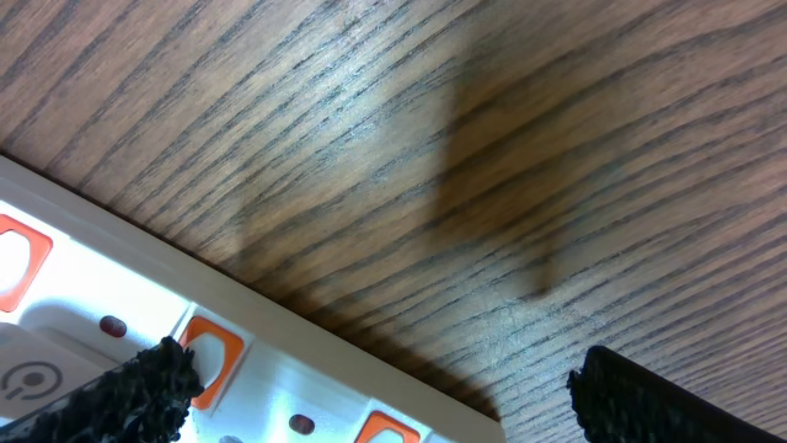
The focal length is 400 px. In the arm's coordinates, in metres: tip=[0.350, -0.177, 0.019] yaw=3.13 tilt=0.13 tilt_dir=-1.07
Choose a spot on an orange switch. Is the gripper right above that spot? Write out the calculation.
Orange switch: at (381, 422)
Going straight down, the gripper lands at: (395, 308)
Error right in the picture ~ -0.003 m
Error up in the picture ~ -0.022 m
Picture right, in the arm's axes = (cos(yaw), sin(yaw)) = (cos(3.13), sin(3.13)) = (-1.000, 0.012)
Picture up, in the arm's axes = (-sin(yaw), cos(yaw)) = (-0.012, -1.000)
Move = error right * picture right + error up * picture up = -0.003 * (-1.000, 0.012) + (-0.022) * (-0.012, -1.000) = (0.003, 0.022) m
Goal = tip + move = (0.350, -0.177) + (0.003, 0.022) = (0.353, -0.155) m
Length of the move = sqrt(0.003**2 + 0.022**2) = 0.022 m
Lined up (within 0.02 m)? 0.022 >= 0.02, so no
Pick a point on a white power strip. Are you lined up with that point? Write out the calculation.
White power strip: at (107, 291)
Going straight down, the gripper lands at: (395, 308)
Error right in the picture ~ -0.073 m
Error up in the picture ~ 0.014 m
Picture right, in the arm's axes = (cos(yaw), sin(yaw)) = (cos(3.13), sin(3.13)) = (-1.000, 0.012)
Picture up, in the arm's axes = (-sin(yaw), cos(yaw)) = (-0.012, -1.000)
Move = error right * picture right + error up * picture up = -0.073 * (-1.000, 0.012) + 0.014 * (-0.012, -1.000) = (0.073, -0.015) m
Goal = tip + move = (0.350, -0.177) + (0.073, -0.015) = (0.423, -0.192) m
Length of the move = sqrt(0.073**2 + (-0.015)**2) = 0.075 m
Lined up (within 0.02 m)? 0.075 >= 0.02, so no
